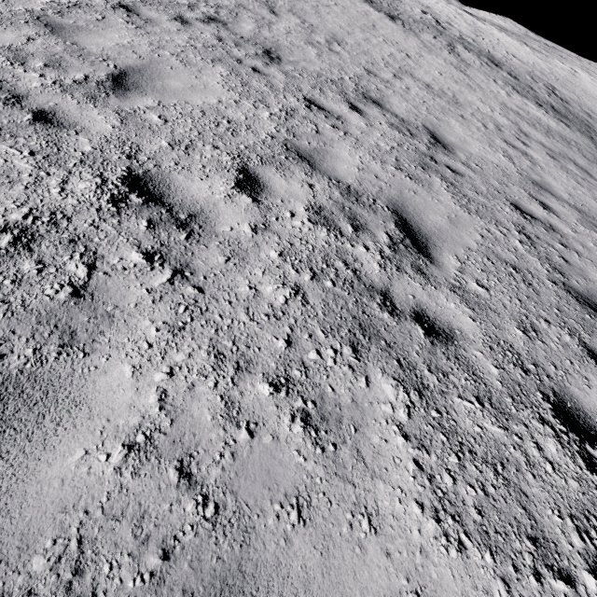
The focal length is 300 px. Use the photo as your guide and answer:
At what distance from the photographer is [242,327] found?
6.64 ft

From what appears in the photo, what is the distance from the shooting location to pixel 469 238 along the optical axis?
3.85 m

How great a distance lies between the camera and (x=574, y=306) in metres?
3.55

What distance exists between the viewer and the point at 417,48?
11.8 m

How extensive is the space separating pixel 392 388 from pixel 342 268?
116 cm

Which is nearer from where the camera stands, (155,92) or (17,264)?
(17,264)

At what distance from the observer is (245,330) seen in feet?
6.61

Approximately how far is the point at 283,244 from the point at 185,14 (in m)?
7.39

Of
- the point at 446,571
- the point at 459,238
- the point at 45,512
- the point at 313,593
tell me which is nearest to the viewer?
the point at 45,512

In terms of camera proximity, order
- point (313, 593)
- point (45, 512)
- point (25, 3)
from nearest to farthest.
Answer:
1. point (45, 512)
2. point (313, 593)
3. point (25, 3)

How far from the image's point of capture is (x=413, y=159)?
16.8 ft

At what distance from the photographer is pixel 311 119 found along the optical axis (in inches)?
192

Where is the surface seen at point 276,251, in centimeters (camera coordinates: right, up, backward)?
(-19, 42, -264)

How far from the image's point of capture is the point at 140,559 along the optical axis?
119 cm

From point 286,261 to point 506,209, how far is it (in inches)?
174

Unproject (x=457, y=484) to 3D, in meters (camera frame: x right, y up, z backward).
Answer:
(0.94, -1.10, -1.76)

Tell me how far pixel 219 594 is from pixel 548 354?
3.21 metres

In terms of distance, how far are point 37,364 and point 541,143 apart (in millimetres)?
12716

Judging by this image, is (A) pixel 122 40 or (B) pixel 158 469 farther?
(A) pixel 122 40

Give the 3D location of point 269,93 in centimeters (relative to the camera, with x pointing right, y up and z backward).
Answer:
(-50, 349, -509)

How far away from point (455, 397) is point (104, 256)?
106 inches

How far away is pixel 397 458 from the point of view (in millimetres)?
1758

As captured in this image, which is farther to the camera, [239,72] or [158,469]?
[239,72]
